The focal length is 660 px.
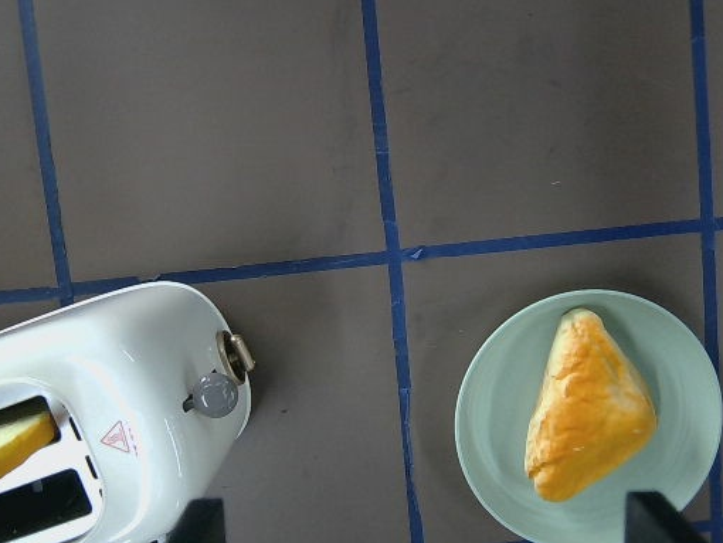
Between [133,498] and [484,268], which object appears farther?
[484,268]

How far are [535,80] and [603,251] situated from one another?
5.38 inches

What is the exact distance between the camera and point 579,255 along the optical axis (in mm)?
492

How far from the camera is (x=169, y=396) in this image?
34.8cm

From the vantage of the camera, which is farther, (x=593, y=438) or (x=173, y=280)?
(x=173, y=280)

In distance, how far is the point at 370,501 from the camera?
0.513 m

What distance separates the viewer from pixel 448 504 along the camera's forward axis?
0.514 m

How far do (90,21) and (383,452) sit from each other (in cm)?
38.3

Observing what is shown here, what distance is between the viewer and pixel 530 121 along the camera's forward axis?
1.577 feet

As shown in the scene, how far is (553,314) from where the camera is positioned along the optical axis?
1.602ft

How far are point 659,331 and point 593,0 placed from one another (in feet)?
0.804

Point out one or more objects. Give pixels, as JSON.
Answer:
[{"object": "clear knob", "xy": [214, 393]}]

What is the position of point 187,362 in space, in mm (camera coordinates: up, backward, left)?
(-52, -379, 99)

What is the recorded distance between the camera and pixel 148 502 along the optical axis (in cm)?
34.3

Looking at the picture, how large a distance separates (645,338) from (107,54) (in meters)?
0.444

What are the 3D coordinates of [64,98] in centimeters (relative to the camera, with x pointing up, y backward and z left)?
(12.4, -47.7, 21.3)

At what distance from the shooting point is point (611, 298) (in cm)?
48.1

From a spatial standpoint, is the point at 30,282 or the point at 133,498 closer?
the point at 133,498
